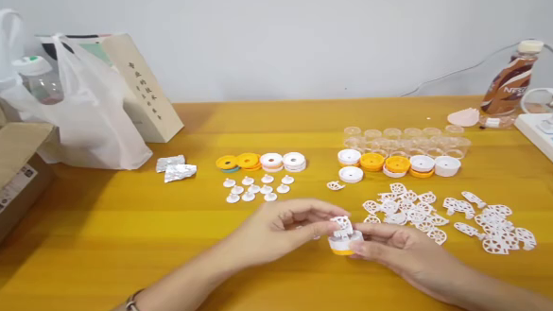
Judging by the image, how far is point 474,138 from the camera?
0.467m

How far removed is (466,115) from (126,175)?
0.597 metres

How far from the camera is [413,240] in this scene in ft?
0.868

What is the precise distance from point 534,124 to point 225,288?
535 millimetres

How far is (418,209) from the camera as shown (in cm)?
35.0

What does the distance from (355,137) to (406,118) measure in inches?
5.90

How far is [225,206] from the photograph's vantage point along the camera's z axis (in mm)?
413

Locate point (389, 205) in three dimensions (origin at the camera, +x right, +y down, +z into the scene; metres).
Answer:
(0.143, 0.084, 0.362)

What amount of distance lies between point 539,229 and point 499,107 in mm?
317

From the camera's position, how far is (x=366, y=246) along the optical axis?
0.259 metres

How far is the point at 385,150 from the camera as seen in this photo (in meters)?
0.455

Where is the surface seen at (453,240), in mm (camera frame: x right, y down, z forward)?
(198, 125, 313)

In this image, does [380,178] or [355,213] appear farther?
[380,178]

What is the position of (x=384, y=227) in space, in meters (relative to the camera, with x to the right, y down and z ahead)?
(0.109, 0.095, 0.287)

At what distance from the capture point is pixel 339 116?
0.566 meters

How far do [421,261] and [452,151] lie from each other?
27.4 centimetres

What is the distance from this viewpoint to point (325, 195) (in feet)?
1.299

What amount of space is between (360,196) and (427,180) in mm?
104

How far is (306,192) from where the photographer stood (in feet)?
1.343
